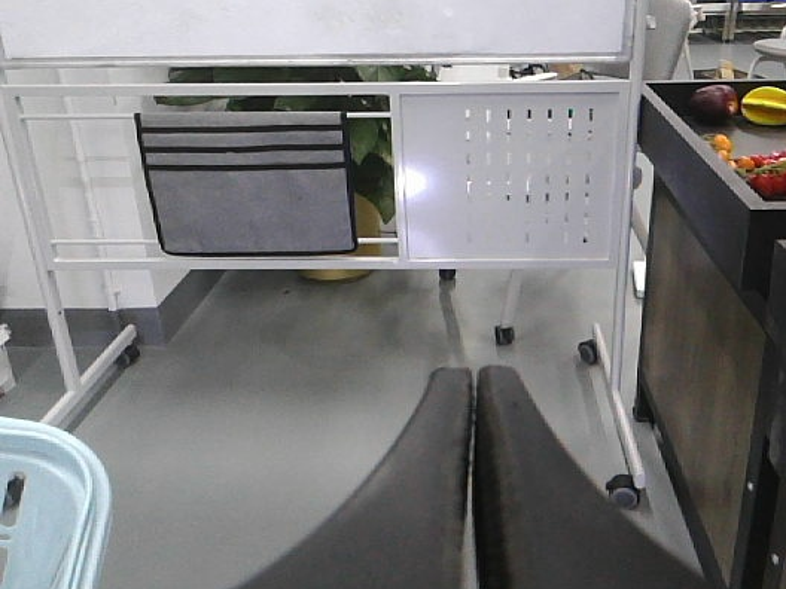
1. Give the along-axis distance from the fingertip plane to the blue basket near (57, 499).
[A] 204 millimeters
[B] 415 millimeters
[A] 204 millimeters
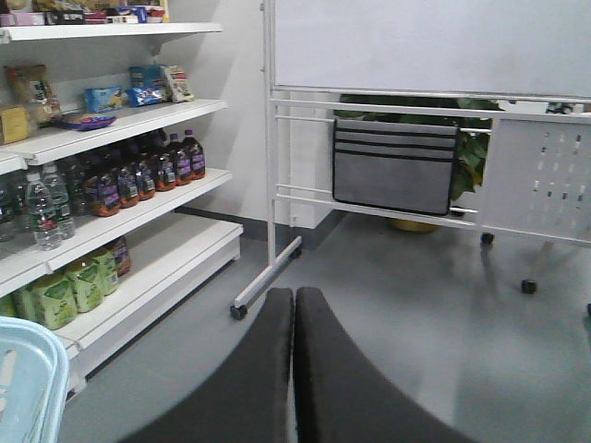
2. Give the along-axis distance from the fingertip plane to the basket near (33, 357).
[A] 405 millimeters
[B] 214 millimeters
[B] 214 millimeters
